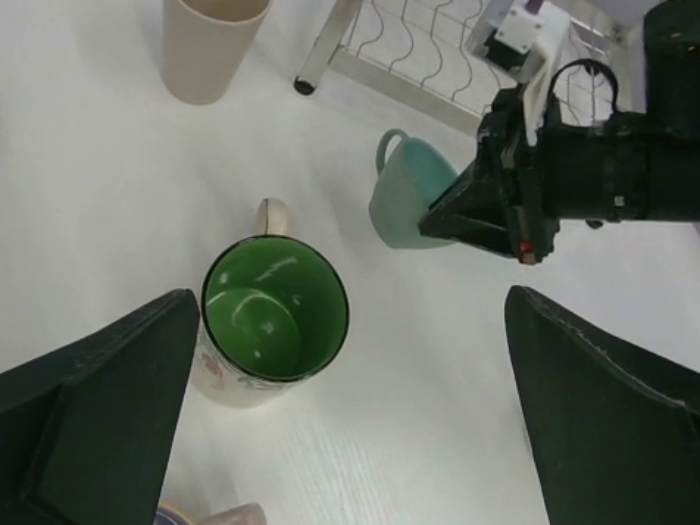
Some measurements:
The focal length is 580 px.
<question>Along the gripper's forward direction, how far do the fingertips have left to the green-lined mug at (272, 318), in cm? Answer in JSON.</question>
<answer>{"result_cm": 17.1}</answer>
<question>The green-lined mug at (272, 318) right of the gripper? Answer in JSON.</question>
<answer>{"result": false}</answer>
